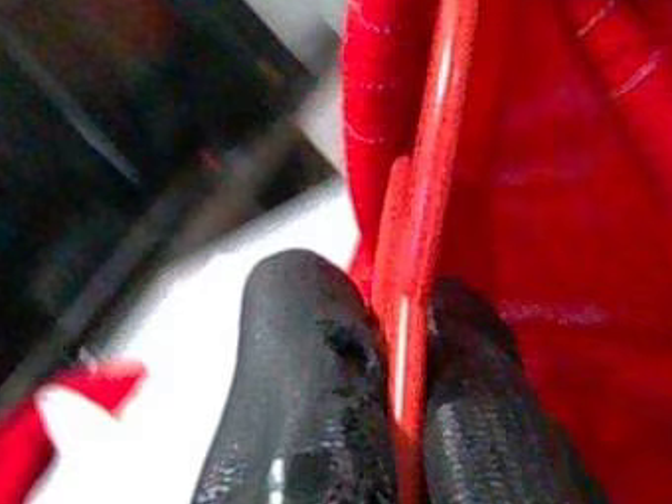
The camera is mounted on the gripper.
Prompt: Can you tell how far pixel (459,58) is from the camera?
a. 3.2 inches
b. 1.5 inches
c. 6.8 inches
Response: a. 3.2 inches

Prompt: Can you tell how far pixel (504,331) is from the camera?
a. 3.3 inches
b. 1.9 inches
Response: a. 3.3 inches

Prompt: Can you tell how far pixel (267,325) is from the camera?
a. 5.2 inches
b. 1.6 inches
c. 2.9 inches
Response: c. 2.9 inches

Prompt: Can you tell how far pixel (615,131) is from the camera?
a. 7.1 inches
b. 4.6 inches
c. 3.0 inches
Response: b. 4.6 inches

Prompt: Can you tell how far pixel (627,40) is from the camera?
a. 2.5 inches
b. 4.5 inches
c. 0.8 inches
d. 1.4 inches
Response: b. 4.5 inches

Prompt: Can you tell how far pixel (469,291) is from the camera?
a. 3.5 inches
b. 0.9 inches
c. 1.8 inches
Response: a. 3.5 inches

